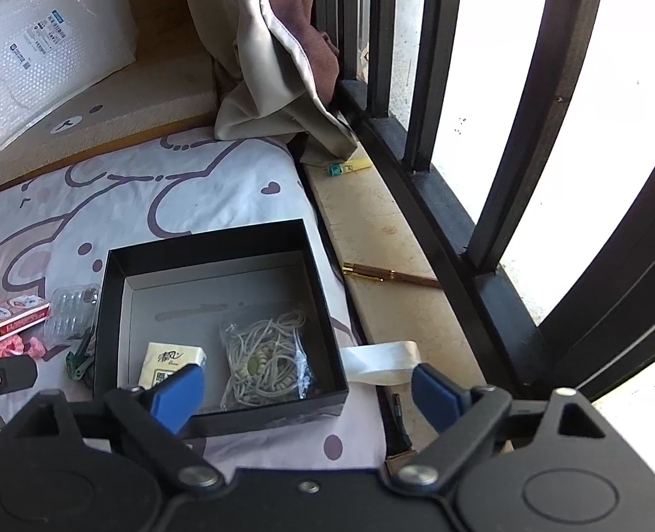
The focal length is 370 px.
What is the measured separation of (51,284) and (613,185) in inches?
22.72

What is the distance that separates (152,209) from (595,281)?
49.4cm

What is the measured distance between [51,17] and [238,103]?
48.0cm

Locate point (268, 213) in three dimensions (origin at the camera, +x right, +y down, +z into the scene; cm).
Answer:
(-7.2, -6.4, 44.9)

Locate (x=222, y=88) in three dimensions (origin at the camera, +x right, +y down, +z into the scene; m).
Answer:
(-0.173, -0.300, 0.561)

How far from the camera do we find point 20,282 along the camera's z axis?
376mm

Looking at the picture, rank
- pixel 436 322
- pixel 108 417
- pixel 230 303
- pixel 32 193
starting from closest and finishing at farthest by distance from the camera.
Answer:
pixel 108 417
pixel 230 303
pixel 436 322
pixel 32 193

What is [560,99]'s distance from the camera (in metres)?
0.177

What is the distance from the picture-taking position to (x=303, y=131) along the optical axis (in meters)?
0.611

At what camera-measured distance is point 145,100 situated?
1.715 feet

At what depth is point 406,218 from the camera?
41.7cm

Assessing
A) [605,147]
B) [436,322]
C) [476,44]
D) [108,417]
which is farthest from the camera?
[436,322]

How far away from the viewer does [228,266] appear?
1.239 feet

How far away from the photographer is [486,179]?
32.1 centimetres

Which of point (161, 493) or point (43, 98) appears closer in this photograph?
point (161, 493)

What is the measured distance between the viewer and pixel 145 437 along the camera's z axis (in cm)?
6.1

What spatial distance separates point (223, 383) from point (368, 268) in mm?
226

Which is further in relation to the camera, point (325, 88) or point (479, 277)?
point (325, 88)

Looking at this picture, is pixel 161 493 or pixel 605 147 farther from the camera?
pixel 605 147

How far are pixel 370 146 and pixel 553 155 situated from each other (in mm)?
274

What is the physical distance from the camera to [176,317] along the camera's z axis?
13.85 inches

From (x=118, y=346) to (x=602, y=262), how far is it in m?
0.412

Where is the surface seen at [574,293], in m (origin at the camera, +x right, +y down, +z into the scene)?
(0.206, 0.021, 0.261)
